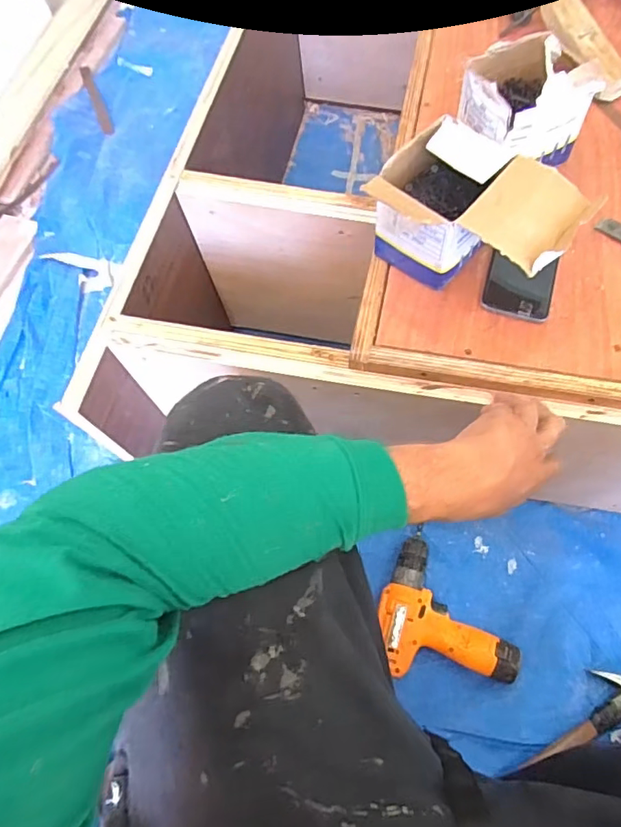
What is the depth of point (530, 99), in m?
0.561
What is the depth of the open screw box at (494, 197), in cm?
53.7
